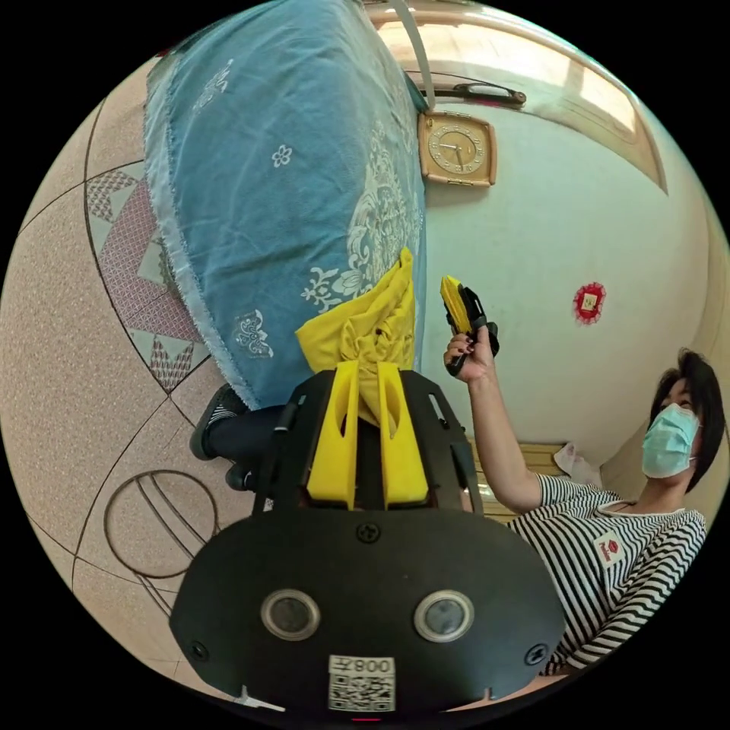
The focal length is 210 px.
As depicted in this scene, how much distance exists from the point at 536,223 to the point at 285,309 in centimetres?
139.8

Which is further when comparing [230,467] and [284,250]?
[230,467]

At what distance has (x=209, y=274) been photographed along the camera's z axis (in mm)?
271

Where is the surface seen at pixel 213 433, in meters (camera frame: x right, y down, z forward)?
(-0.451, 0.175, 0.509)

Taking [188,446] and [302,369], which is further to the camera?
[188,446]

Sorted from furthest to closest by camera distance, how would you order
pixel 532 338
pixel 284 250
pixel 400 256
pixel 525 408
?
pixel 525 408, pixel 532 338, pixel 400 256, pixel 284 250

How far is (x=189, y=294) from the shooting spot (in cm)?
31.5

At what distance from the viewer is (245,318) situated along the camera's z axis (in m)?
0.312

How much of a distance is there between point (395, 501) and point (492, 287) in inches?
56.90

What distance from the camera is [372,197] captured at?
0.256 meters

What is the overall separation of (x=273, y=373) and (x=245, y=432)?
0.630ft

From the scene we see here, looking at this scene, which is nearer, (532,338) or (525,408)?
(532,338)

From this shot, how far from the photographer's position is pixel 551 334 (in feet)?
3.838

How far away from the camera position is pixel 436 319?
1409mm

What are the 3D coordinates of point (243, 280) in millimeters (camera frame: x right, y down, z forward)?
(-181, -134, 263)

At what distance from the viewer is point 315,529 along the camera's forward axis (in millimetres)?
48

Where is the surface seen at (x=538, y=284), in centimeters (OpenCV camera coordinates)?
(106.1, -55.2, 101.3)

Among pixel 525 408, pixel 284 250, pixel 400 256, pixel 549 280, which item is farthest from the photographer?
pixel 525 408

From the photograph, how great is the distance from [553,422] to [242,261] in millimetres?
2501

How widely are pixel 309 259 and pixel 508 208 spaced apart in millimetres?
1273

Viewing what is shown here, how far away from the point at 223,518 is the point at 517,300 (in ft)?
6.464

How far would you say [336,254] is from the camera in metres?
0.232

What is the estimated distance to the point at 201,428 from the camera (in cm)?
53.7
